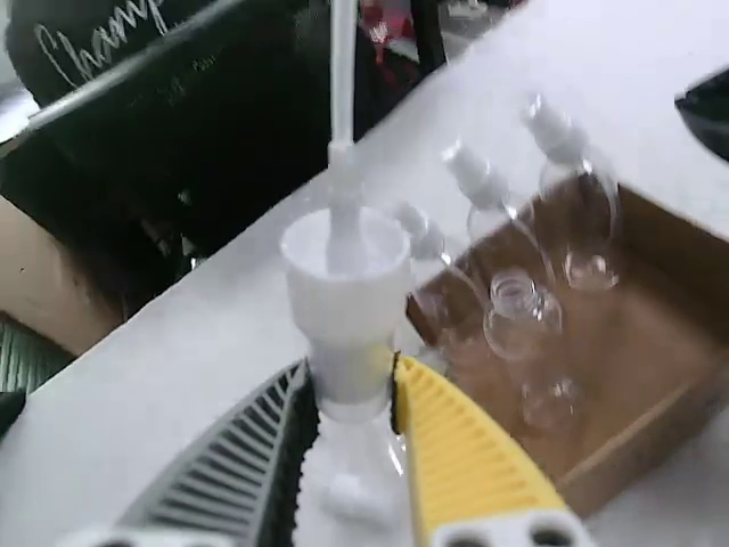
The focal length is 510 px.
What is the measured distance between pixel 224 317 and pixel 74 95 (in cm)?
25.5

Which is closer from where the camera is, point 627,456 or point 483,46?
point 627,456

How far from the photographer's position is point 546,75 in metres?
0.511

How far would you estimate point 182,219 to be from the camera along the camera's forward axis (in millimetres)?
658

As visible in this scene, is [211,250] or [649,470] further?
[211,250]

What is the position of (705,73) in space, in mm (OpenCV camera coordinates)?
(279, -165, 422)

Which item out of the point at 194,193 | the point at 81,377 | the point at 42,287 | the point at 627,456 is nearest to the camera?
the point at 627,456

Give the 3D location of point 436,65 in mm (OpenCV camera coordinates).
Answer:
(96, -284, 701)

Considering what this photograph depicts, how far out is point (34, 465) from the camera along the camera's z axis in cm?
46.6

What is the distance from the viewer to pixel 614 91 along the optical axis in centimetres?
45.6

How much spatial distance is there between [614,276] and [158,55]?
41.5 cm

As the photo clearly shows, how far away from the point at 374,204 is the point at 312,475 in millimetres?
261

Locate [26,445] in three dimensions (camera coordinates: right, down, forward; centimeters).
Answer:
(-32.4, 16.3, 49.0)

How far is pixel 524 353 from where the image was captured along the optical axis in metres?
0.341

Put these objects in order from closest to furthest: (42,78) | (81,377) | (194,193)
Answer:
(81,377)
(194,193)
(42,78)

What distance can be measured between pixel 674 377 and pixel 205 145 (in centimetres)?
49.5

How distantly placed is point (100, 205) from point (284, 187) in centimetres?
158.0

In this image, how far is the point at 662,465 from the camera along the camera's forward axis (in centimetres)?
26.9

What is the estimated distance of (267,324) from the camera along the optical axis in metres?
0.460

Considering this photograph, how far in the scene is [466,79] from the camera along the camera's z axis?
56.6 cm

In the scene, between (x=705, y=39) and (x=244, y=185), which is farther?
(x=244, y=185)

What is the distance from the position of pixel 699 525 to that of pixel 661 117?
30.9 centimetres

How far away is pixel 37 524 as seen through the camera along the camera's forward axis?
0.417 metres
